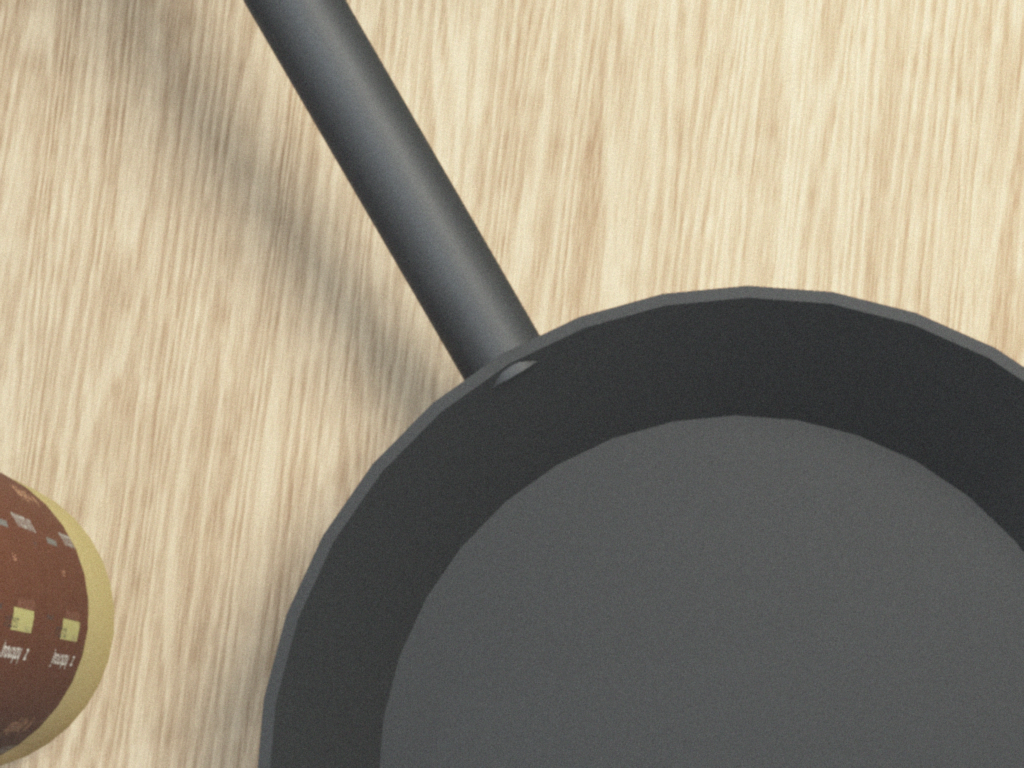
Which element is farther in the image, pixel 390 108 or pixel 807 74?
pixel 807 74

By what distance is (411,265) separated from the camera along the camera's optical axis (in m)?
0.61

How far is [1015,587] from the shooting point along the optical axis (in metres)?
0.64

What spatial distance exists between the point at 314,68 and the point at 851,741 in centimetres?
21.7

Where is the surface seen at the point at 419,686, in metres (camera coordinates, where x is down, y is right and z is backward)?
(0.077, -0.024, -0.635)

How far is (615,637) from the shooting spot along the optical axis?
2.090 feet

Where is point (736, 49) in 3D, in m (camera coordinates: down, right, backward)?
(-0.089, 0.060, -0.662)

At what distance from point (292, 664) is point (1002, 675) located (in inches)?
7.19

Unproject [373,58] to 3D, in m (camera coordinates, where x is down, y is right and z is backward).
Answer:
(-0.079, -0.034, -0.606)

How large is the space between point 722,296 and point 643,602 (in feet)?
0.28

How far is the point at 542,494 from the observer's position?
0.64m

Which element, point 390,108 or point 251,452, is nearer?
point 390,108

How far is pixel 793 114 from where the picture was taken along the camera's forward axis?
2.165 ft

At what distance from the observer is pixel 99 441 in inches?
25.51

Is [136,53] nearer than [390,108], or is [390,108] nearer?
[390,108]

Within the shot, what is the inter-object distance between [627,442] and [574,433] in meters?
0.02

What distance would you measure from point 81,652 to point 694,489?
6.36 inches

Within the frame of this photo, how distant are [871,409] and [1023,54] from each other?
0.11m

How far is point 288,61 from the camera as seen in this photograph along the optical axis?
604 mm

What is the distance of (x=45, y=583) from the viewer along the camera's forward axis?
0.55 meters

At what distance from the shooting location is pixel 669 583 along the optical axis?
639mm
